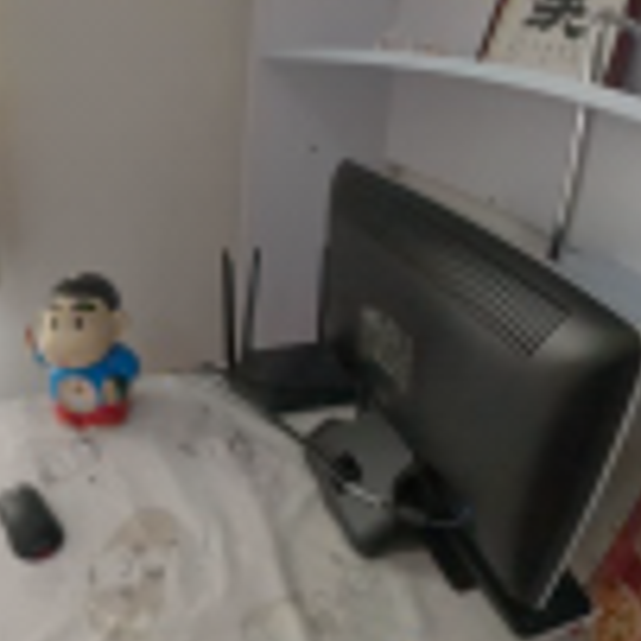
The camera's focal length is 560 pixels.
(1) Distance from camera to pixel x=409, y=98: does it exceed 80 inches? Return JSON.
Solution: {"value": false}
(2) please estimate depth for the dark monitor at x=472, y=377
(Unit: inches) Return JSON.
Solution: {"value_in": 19.2}
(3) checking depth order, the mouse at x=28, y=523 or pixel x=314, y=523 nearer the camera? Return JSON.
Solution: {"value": "mouse at x=28, y=523"}
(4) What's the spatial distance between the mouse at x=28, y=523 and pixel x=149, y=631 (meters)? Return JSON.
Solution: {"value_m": 0.201}
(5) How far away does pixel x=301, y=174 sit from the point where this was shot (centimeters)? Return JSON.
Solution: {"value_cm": 104.8}
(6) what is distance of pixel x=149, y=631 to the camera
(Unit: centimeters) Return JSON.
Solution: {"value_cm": 48.4}
